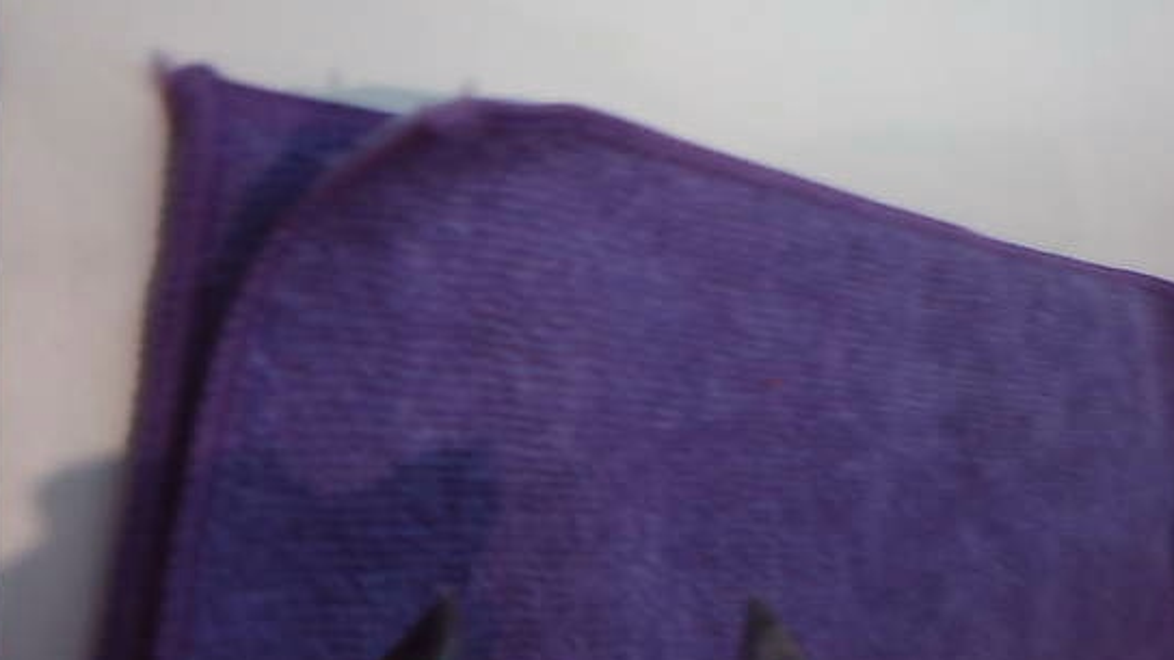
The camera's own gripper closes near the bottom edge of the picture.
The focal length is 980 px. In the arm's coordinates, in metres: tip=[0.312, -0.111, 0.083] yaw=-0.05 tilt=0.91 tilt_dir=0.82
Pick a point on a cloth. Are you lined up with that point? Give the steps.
Cloth: at (595, 375)
Where the gripper would land if lowered straight down: (377, 552)
Offset right in the picture ~ 0.034 m
Offset up in the picture ~ 0.025 m
Picture right, in the arm's axes = (cos(yaw), sin(yaw)) = (cos(-0.05), sin(-0.05)) = (0.999, -0.050)
Picture up, in the arm's axes = (-sin(yaw), cos(yaw)) = (0.050, 0.999)
Move = offset right * picture right + offset up * picture up = 0.034 * (0.999, -0.050) + 0.025 * (0.050, 0.999) = (0.035, 0.023) m
Goal = tip + move = (0.312, -0.111) + (0.035, 0.023) = (0.347, -0.088) m
Distance to move = sqrt(0.035**2 + 0.023**2) = 0.042 m
Lined up (within 0.02 m)? 0.042 >= 0.02, so no
